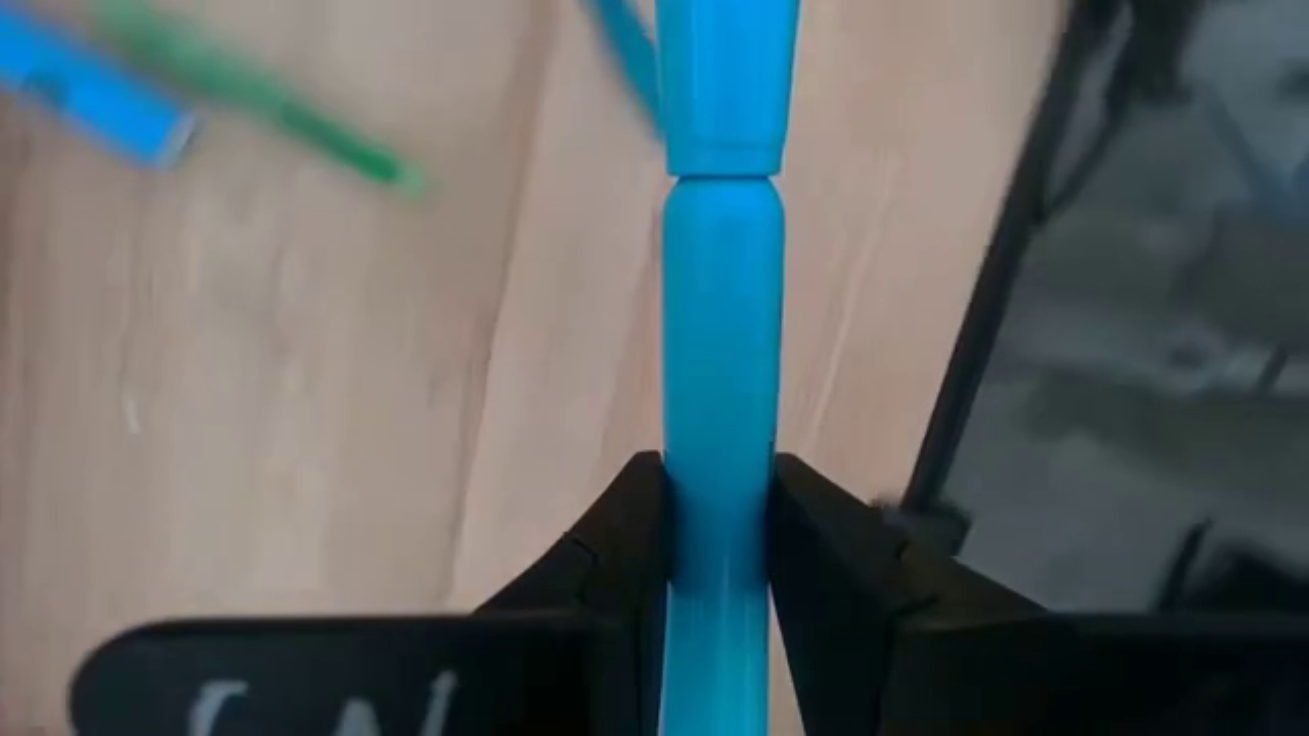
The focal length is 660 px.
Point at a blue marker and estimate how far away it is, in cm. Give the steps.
Position in the image: (720, 307)
Edge pixels: (663, 368), (780, 368)
Apparent span = 780 - 663 = 117 px
True span ≈ 1.6 cm
Distance = focal length * true span / apparent span = 660 * 1.6 / 117 = 9.0 cm
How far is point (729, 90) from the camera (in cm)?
8.2
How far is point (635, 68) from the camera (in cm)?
21.8
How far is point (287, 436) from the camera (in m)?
0.22
